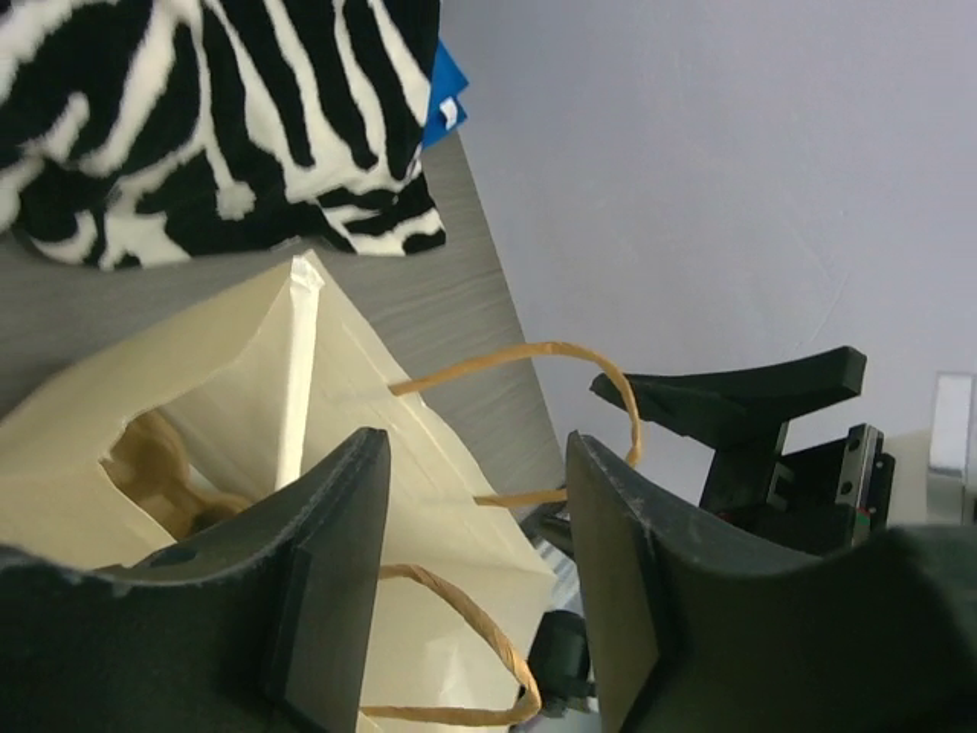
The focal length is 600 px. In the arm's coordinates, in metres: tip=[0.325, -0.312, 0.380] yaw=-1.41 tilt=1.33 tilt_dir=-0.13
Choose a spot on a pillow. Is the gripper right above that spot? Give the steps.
Pillow: at (174, 130)
Going straight down, the gripper lands at: (39, 517)
Offset right in the image ~ -0.013 m, after correcting for the viewing angle (in raw pixels, the point is right of the landing spot)
Offset up in the image ~ 0.209 m
Image right, in the arm's axes = (cos(yaw), sin(yaw)) = (cos(-1.41), sin(-1.41)) = (0.160, -0.987)
Image up, in the arm's axes = (-sin(yaw), cos(yaw)) = (0.987, 0.160)
Move = offset right * image right + offset up * image up = -0.013 * (0.160, -0.987) + 0.209 * (0.987, 0.160) = (0.204, 0.046) m
New position = tip + move = (0.325, -0.312) + (0.204, 0.046) = (0.529, -0.266) m
Length of the move = sqrt(0.204**2 + 0.046**2) = 0.209 m
Lined up (within 0.02 m)? 0.209 >= 0.02, so no
